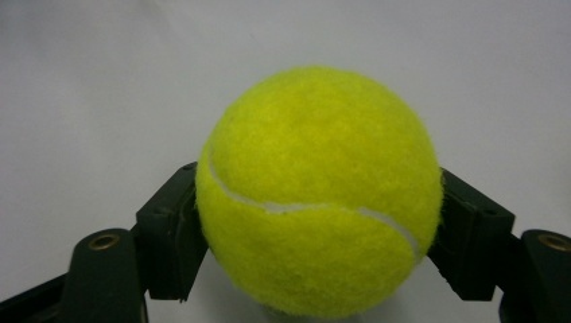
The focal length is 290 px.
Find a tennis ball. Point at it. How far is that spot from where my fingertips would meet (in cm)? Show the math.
Where the fingertips would meet: pixel (308, 178), depth ≈ 11.2 cm
Tennis ball: pixel (319, 187), depth ≈ 5.6 cm
Ahead = object depth − fingertip depth = 5.6 − 11.2 = -5.6 cm
Right of the fingertips ≈ -0.2 cm
Down from the fingertips ≈ -0.2 cm
Straight-line distance = √(ahead² + right² + down²) = √((-5.6)² + (-0.2)² + (-0.2)²) = 5.6 cm
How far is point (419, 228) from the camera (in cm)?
6.1
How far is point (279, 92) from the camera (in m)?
0.065
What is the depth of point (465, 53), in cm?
17.3
